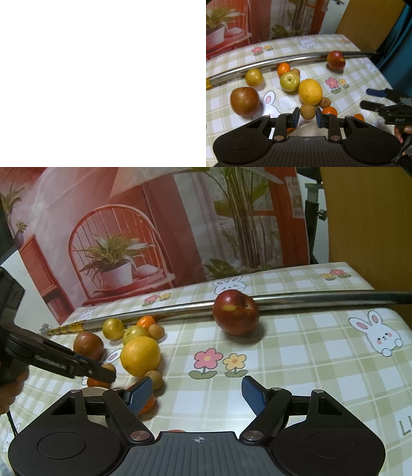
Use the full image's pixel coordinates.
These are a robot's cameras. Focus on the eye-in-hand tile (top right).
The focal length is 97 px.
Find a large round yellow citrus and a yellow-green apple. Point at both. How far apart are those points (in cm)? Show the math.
Large round yellow citrus: pixel (310, 93), depth ≈ 19.2 cm
Yellow-green apple: pixel (289, 81), depth ≈ 20.8 cm
Offset across the image ≈ 5.2 cm
Depth offset = 20.8 - 19.2 = 1.6 cm
Total distance = √(offset across the image² + depth offset²) = √(5.2² + 1.6²) = 5.4 cm
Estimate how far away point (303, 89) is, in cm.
19.7
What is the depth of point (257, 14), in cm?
33.5
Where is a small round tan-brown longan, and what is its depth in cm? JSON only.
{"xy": [307, 111], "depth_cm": 14.4}
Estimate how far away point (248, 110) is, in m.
0.153
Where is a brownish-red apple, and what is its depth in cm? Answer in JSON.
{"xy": [245, 101], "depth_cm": 14.7}
